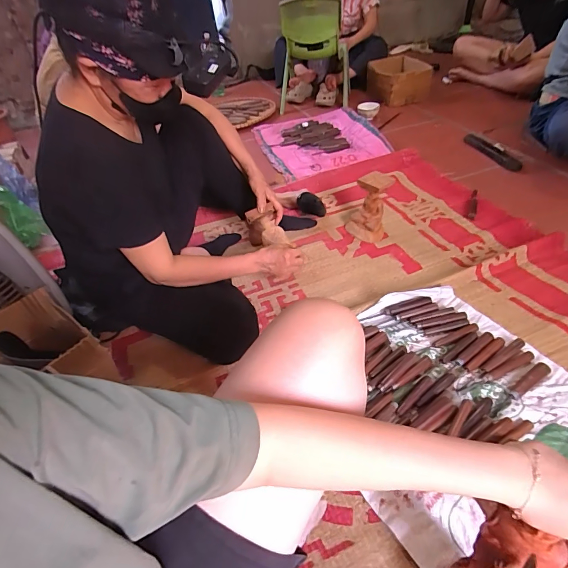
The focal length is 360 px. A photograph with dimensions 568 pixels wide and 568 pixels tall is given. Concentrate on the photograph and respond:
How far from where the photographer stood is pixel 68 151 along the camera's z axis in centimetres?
63.7

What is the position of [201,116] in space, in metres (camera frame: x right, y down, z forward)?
(-0.208, -0.422, 0.906)

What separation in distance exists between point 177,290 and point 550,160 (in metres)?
1.370

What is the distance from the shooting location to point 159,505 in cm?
24.7

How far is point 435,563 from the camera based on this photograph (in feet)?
1.692

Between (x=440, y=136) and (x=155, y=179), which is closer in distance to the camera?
(x=155, y=179)

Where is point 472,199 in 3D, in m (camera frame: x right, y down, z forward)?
(0.629, -0.282, 1.198)

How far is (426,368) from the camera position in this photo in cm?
74.3

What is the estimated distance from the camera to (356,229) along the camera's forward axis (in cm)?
112.4

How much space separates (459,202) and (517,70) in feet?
3.725

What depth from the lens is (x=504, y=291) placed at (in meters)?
0.894

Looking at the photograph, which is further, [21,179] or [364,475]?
[21,179]

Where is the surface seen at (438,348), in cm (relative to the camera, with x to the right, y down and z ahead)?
(33.8, 14.0, 78.2)

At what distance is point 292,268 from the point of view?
0.901 meters

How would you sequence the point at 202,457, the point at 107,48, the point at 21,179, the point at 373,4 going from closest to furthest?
the point at 202,457 < the point at 107,48 < the point at 21,179 < the point at 373,4

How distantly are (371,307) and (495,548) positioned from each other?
0.532 metres

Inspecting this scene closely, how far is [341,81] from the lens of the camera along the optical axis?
2087 mm

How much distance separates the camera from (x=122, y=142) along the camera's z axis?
0.675 meters

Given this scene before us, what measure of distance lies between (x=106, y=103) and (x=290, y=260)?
49.3 cm

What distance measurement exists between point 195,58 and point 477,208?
96.1 cm

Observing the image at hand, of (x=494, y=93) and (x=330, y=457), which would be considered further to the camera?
(x=494, y=93)

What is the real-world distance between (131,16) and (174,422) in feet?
1.805

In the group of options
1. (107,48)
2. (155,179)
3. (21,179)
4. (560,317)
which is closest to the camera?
(107,48)
